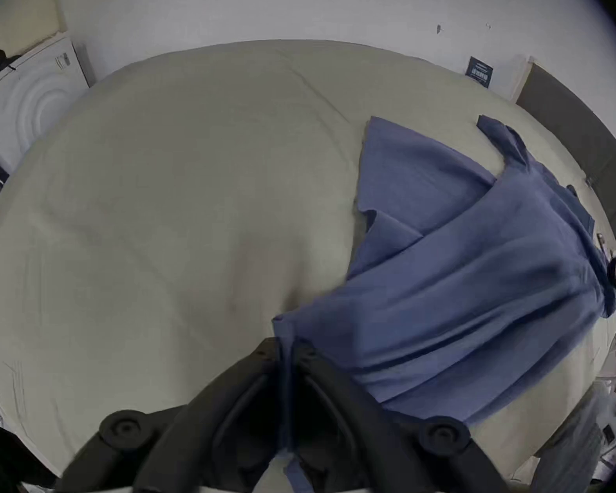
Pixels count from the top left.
the blue shirt seen at [460, 293] distance from lens: 16 centimeters
point [466, 278] distance from viewpoint: 17 centimeters
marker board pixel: marker board not found
estimated depth of point [210, 74]: 32 centimeters
